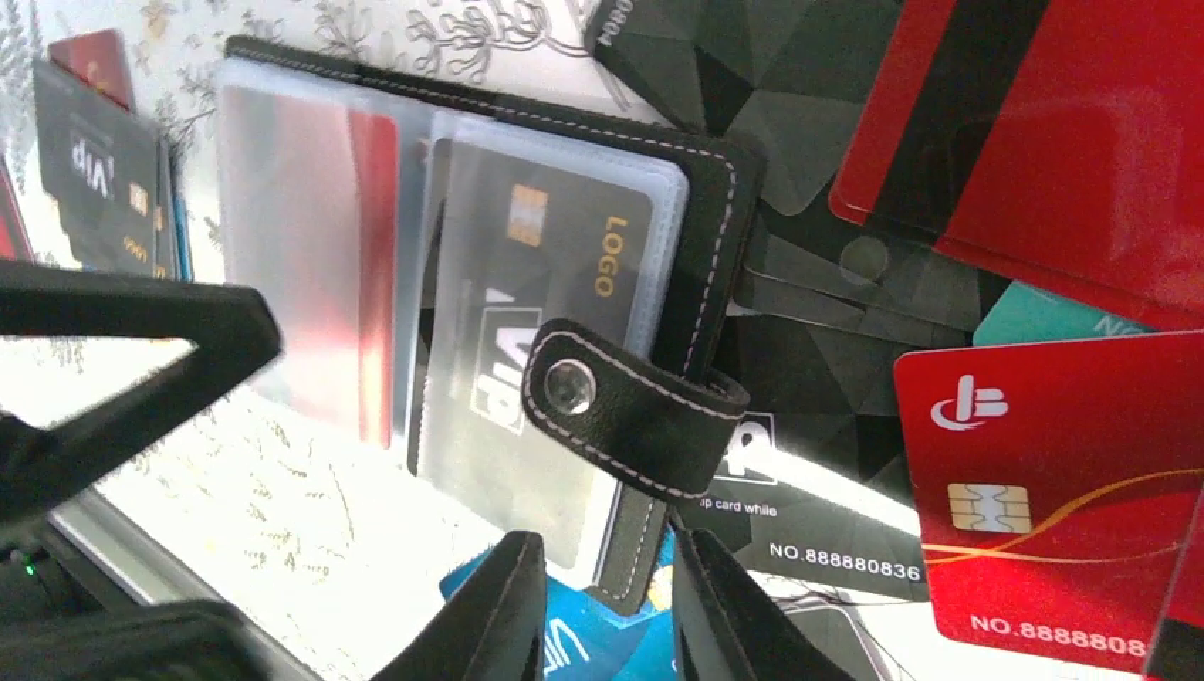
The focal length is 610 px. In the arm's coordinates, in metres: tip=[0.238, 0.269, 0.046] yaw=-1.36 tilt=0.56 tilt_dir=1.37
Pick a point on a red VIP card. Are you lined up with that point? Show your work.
Red VIP card: at (1055, 426)
Where the gripper would land: (706, 475)
Error right in the picture ≈ 0.057 m
Error up in the picture ≈ 0.022 m
Picture right, in the arm's axes = (cos(yaw), sin(yaw)) = (cos(-1.36), sin(-1.36)) = (0.209, -0.978)
Picture up, in the arm's axes = (-sin(yaw), cos(yaw)) = (0.978, 0.209)
Move = error right × picture right + error up × picture up = 0.057 × (0.209, -0.978) + 0.022 × (0.978, 0.209) = (0.033, -0.051) m
Target = tip + move = (0.238, 0.269) + (0.033, -0.051) = (0.271, 0.218) m
Distance to move = √(0.033² + (-0.051)²) = 0.061 m
Lined up (within 0.02 m)? 0.061 ≥ 0.02, so no
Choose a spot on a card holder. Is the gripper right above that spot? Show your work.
Card holder: at (720, 166)
Where the gripper would land: (706, 475)
Error right in the picture ≈ 0.005 m
Error up in the picture ≈ 0.061 m
Picture right, in the arm's axes = (cos(yaw), sin(yaw)) = (cos(-1.36), sin(-1.36)) = (0.209, -0.978)
Picture up, in the arm's axes = (-sin(yaw), cos(yaw)) = (0.978, 0.209)
Move = error right × picture right + error up × picture up = 0.005 × (0.209, -0.978) + 0.061 × (0.978, 0.209) = (0.061, 0.008) m
Target = tip + move = (0.238, 0.269) + (0.061, 0.008) = (0.299, 0.277) m
Distance to move = √(0.061² + 0.008²) = 0.062 m
Lined up (within 0.02 m)? 0.062 ≥ 0.02, so no
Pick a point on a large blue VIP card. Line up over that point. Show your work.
Large blue VIP card: at (1034, 315)
Where the gripper would land: (706, 475)
Error right in the picture ≈ 0.052 m
Error up in the picture ≈ 0.038 m
Picture right, in the arm's axes = (cos(yaw), sin(yaw)) = (cos(-1.36), sin(-1.36)) = (0.209, -0.978)
Picture up, in the arm's axes = (-sin(yaw), cos(yaw)) = (0.978, 0.209)
Move = error right × picture right + error up × picture up = 0.052 × (0.209, -0.978) + 0.038 × (0.978, 0.209) = (0.048, -0.043) m
Target = tip + move = (0.238, 0.269) + (0.048, -0.043) = (0.286, 0.226) m
Distance to move = √(0.048² + (-0.043)²) = 0.064 m
Lined up before the move (within 0.02 m)? 0.064 ≥ 0.02, so no
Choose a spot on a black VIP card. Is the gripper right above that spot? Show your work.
Black VIP card: at (98, 145)
Where the gripper would land: (706, 475)
Error right in the picture ≈ -0.231 m
Error up in the picture ≈ 0.080 m
Picture right, in the arm's axes = (cos(yaw), sin(yaw)) = (cos(-1.36), sin(-1.36)) = (0.209, -0.978)
Picture up, in the arm's axes = (-sin(yaw), cos(yaw)) = (0.978, 0.209)
Move = error right × picture right + error up × picture up = -0.231 × (0.209, -0.978) + 0.080 × (0.978, 0.209) = (0.030, 0.243) m
Target = tip + move = (0.238, 0.269) + (0.030, 0.243) = (0.268, 0.512) m
Distance to move = √(0.030² + 0.243²) = 0.245 m
Lined up (within 0.02 m)? 0.245 ≥ 0.02, so no
